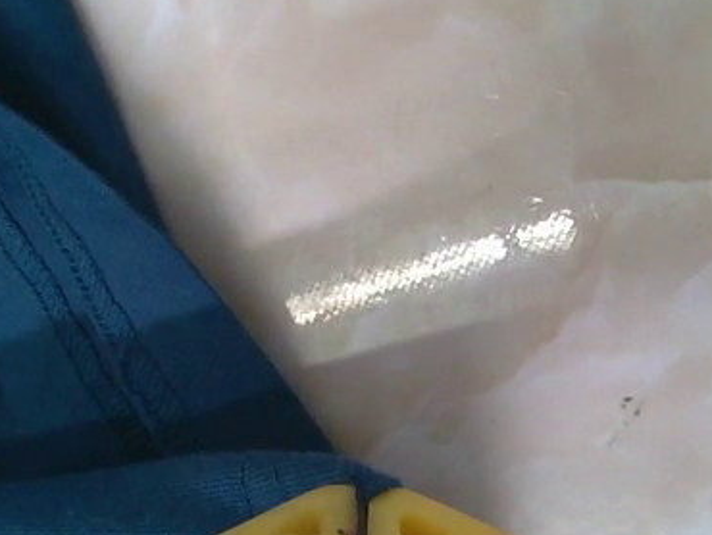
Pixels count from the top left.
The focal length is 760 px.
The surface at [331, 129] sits 13.8 cm from the camera.
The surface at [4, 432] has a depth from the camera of 16.7 cm.
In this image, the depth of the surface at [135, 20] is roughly 14.8 cm.
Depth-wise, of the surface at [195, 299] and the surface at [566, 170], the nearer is the surface at [566, 170].
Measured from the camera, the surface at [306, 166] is 14.0 cm away.
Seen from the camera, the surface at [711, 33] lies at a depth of 11.5 cm.
